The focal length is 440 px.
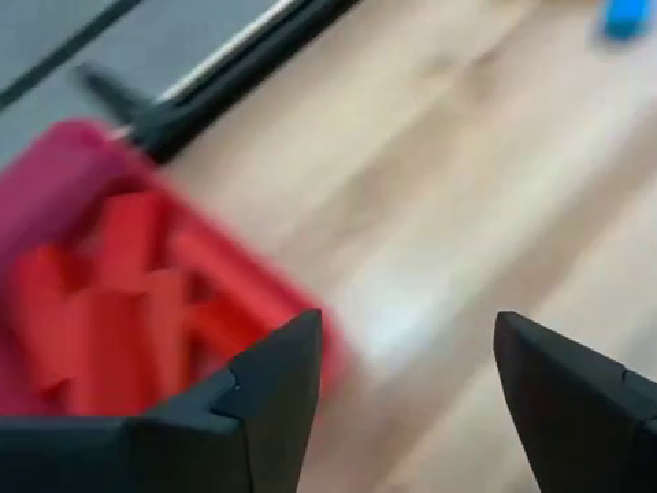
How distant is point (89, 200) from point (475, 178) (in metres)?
0.22

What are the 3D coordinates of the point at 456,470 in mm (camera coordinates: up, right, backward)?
(-108, 62, -207)

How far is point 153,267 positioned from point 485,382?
0.616 feet

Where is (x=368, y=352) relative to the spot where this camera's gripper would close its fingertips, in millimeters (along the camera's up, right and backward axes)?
(-36, 1, -124)

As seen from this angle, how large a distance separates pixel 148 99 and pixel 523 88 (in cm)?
23.3

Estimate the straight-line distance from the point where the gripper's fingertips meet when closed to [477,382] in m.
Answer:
0.13

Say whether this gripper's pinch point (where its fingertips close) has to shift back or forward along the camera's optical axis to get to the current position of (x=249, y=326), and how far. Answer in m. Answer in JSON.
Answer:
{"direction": "forward", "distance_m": 0.120}

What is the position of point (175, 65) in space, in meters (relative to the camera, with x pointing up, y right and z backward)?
(0.117, -0.098, -0.297)

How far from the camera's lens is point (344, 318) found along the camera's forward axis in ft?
0.79

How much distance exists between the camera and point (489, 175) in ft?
0.82

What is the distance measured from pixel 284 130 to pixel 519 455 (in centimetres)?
22.5

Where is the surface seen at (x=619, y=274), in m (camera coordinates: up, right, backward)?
(-0.015, 0.153, -0.219)

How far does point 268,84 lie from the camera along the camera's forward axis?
29.7cm

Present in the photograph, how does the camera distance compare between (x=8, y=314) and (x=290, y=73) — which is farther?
(x=290, y=73)

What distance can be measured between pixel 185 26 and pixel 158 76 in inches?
1.69

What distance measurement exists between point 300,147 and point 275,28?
0.279 feet

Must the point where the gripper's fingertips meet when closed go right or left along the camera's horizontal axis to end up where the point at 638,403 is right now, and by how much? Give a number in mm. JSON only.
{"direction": "right", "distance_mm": 23}

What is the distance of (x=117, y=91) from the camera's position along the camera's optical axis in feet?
0.97

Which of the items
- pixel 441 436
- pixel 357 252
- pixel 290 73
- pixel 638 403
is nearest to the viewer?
pixel 638 403

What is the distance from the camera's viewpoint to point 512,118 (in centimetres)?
25.7

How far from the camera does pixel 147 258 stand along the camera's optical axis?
0.25 metres

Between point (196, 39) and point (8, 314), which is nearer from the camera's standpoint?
point (8, 314)

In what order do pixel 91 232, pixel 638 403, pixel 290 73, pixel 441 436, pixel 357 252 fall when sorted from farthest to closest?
pixel 290 73, pixel 91 232, pixel 357 252, pixel 441 436, pixel 638 403

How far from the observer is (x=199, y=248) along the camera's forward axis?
23.6 cm

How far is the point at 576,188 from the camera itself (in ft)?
0.78

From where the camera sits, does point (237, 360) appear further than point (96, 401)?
No

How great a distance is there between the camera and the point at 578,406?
0.218 ft
